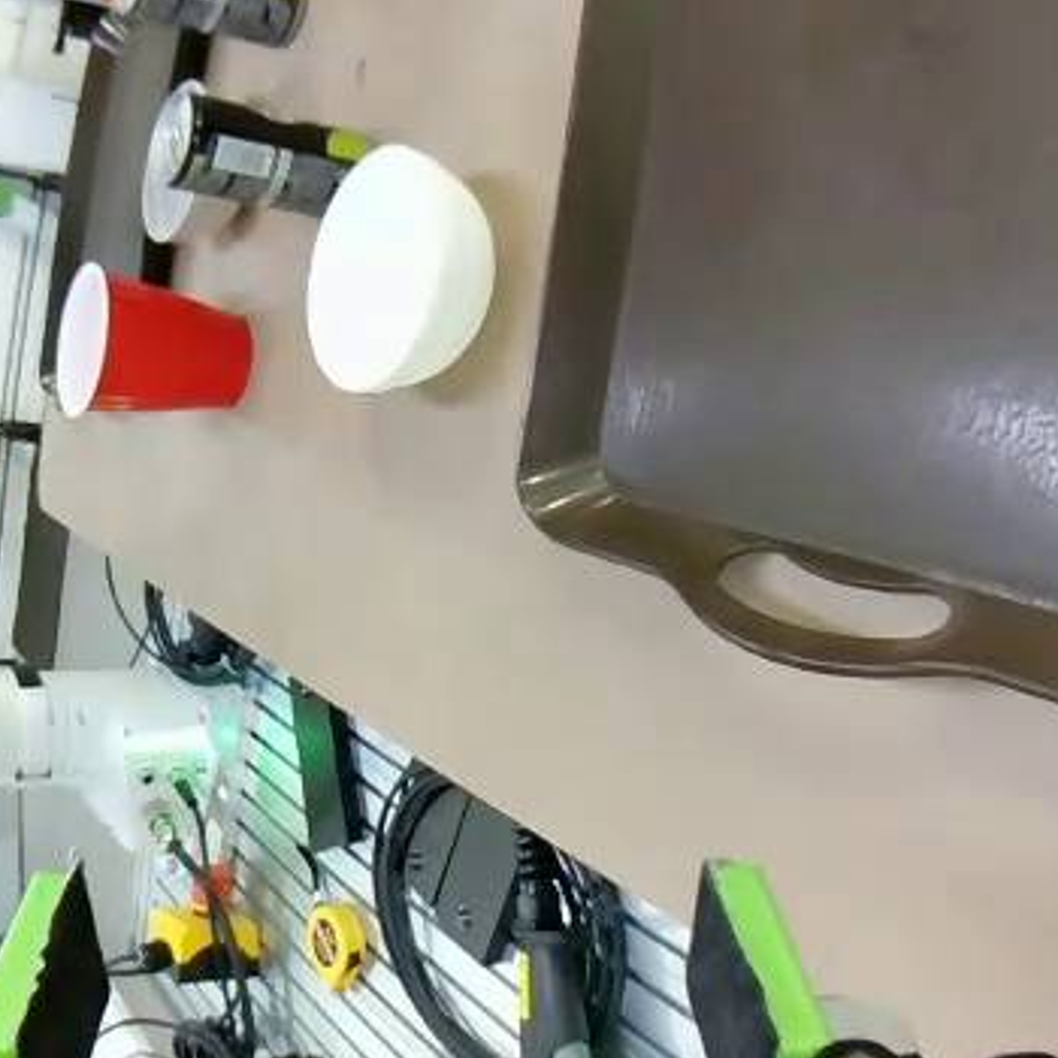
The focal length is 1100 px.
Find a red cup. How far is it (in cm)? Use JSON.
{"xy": [140, 346], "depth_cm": 64.9}
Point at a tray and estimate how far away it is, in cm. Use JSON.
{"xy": [932, 267], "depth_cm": 29.2}
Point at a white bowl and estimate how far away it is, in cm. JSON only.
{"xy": [403, 255], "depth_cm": 46.0}
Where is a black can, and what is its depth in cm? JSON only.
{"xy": [222, 149], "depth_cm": 52.6}
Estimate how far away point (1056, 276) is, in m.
0.256
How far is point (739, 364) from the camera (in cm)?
36.1
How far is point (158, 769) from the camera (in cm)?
101.5
